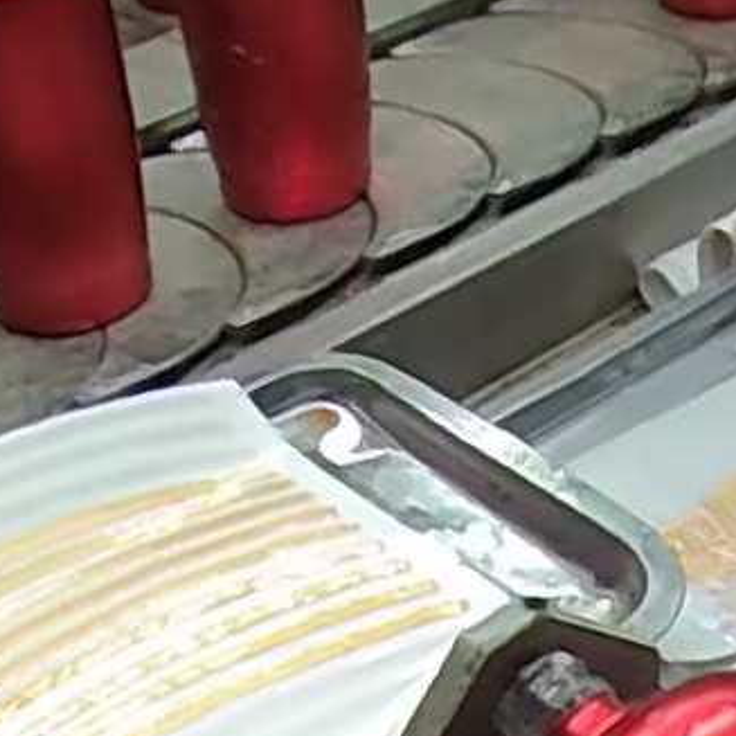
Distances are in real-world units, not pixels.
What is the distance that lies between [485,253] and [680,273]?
11.0cm

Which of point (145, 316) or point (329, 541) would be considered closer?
point (329, 541)

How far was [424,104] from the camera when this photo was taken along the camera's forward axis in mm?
807

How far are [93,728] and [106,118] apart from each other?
11.85 inches

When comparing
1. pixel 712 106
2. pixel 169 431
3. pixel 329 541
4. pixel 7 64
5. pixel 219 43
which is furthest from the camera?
pixel 712 106

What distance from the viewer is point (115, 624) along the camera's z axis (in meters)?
0.46

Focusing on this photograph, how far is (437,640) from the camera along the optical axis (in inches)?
17.29

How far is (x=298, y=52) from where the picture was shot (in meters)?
0.66

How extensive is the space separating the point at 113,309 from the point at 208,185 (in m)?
0.11

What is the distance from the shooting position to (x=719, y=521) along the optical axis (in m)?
0.53

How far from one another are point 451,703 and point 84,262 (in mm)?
368

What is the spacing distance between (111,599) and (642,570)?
0.561 ft

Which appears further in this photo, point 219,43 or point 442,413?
point 219,43

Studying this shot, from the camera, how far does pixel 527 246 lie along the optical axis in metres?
0.65

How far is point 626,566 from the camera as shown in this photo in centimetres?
44.5

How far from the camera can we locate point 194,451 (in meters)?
0.53

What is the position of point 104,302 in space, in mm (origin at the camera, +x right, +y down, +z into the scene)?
(-120, -30, 654)

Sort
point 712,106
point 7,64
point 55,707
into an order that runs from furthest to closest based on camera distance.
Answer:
point 712,106
point 7,64
point 55,707

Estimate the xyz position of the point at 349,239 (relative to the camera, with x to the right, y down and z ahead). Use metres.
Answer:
(-0.009, -0.060, 0.687)

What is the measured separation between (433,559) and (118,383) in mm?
191

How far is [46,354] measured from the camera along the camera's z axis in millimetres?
628

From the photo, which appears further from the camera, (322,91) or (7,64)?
(322,91)

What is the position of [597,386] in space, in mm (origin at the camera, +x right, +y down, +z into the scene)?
(98, 8, 623)
